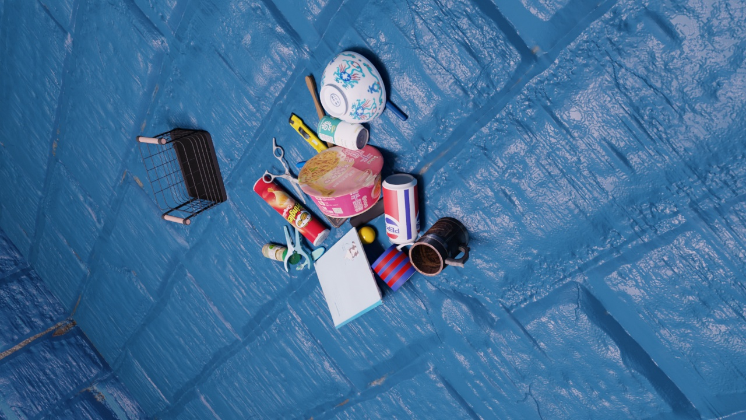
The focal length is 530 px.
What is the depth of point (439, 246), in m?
1.007
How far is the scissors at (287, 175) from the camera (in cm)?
127.7
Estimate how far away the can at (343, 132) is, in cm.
111.0
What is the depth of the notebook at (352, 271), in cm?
126.2
